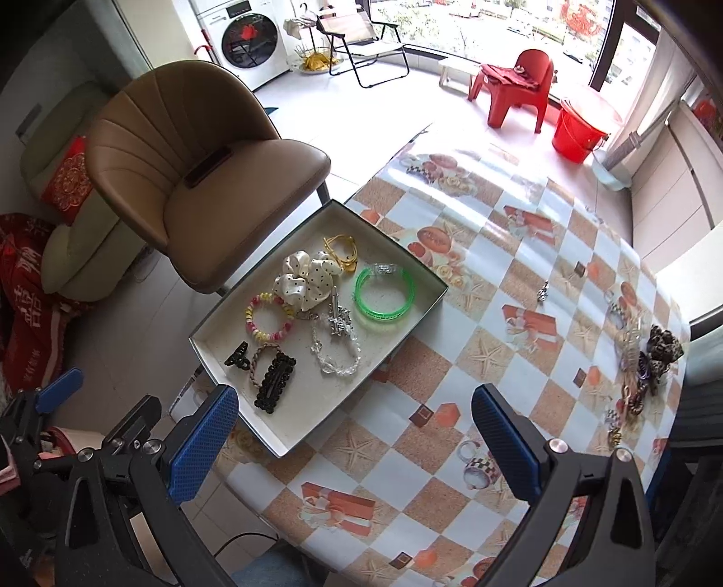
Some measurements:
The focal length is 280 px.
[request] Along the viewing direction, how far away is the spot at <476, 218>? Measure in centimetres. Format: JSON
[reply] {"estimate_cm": 39.4}
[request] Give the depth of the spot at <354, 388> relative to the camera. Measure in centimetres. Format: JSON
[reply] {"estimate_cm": 30.4}
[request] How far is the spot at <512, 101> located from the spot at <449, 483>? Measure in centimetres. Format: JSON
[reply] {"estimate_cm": 174.0}
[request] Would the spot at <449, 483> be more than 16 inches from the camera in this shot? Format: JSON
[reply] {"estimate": false}
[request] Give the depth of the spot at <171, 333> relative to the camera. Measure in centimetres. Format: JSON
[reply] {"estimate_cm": 101.5}
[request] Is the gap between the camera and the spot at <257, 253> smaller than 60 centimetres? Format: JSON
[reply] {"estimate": false}
